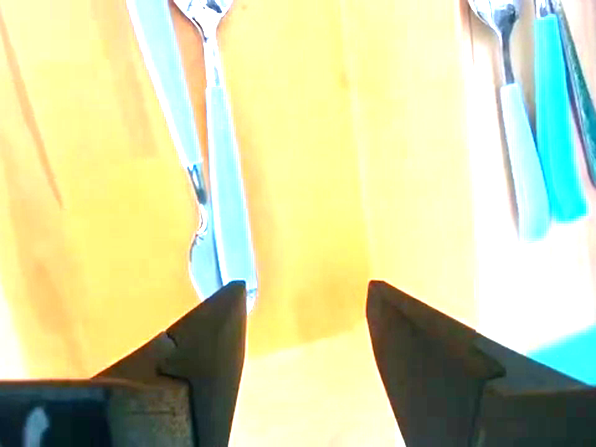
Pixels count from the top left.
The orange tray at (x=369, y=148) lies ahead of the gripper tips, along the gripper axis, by 105 millimeters.
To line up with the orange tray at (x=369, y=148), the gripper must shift right.
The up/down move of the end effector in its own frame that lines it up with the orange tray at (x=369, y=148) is 24 millimeters up.
